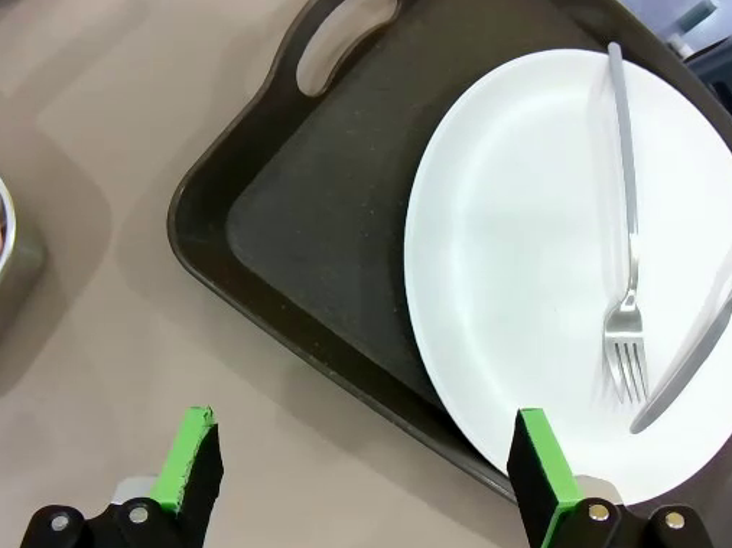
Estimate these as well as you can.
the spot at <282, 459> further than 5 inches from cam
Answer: yes
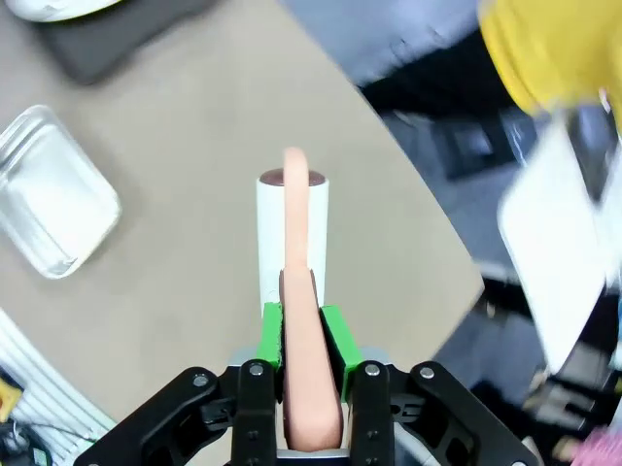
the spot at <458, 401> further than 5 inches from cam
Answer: no
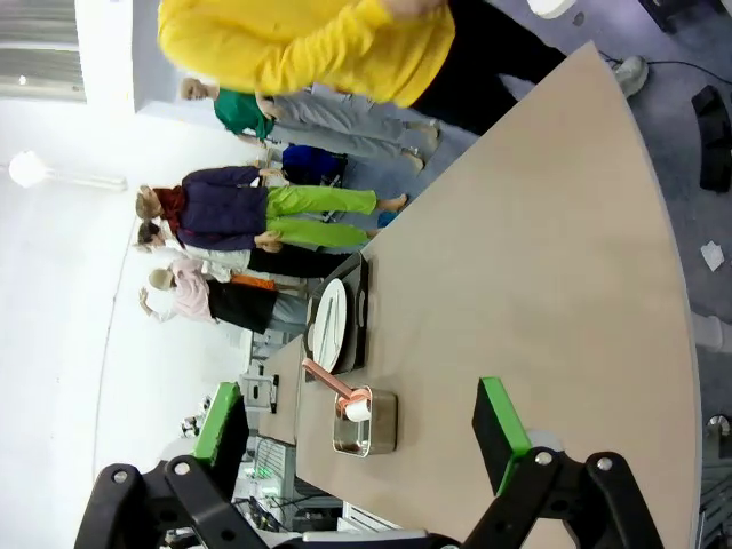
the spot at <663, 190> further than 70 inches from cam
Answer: no
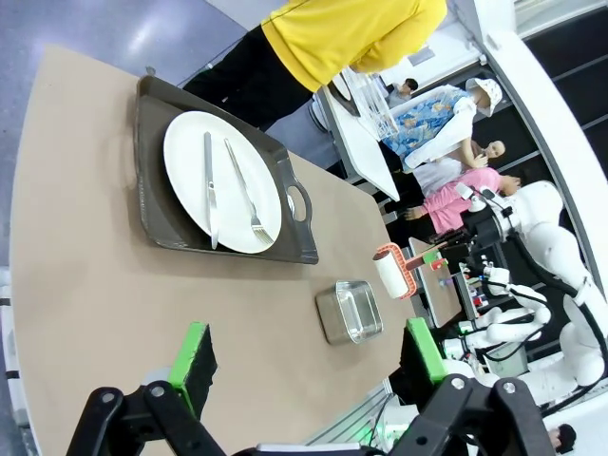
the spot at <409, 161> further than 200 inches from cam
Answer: no
